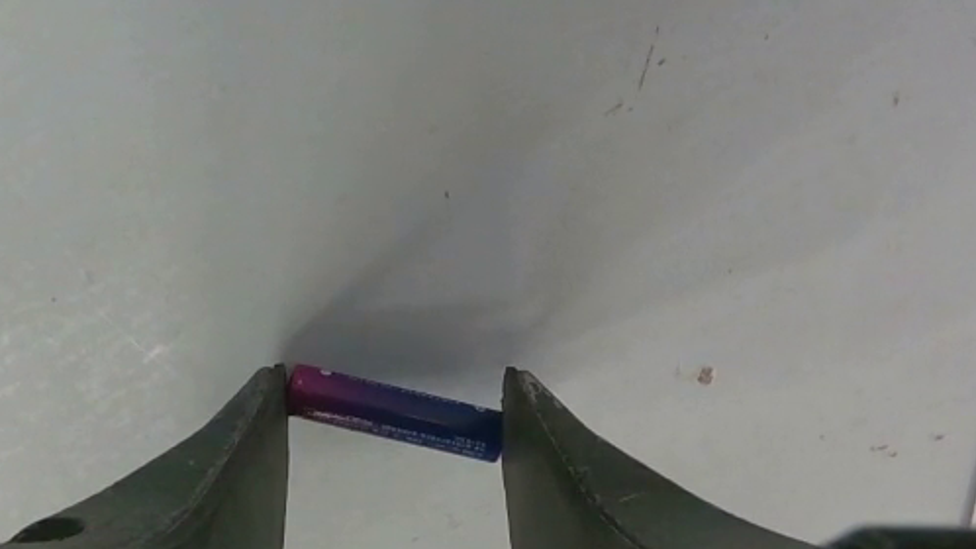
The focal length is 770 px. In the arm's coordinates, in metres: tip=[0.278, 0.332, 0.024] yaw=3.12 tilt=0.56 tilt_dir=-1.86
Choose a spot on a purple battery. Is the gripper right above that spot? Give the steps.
Purple battery: at (324, 397)
Spot straight below the gripper: (398, 382)
Error right in the picture ≈ -0.015 m
Error up in the picture ≈ -0.001 m
Picture right, in the arm's axes = (cos(yaw), sin(yaw)) = (cos(3.12), sin(3.12)) = (-1.000, 0.022)
Picture up, in the arm's axes = (-sin(yaw), cos(yaw)) = (-0.022, -1.000)
Move = error right · picture right + error up · picture up = -0.015 · (-1.000, 0.022) + (-0.001) · (-0.022, -1.000) = (0.015, 0.001) m
Goal = tip + move = (0.278, 0.332) + (0.015, 0.001) = (0.293, 0.333) m
Length of the move = √(0.015² + 0.001²) = 0.015 m
Lined up (within 0.02 m)? 0.015 < 0.02, so yes
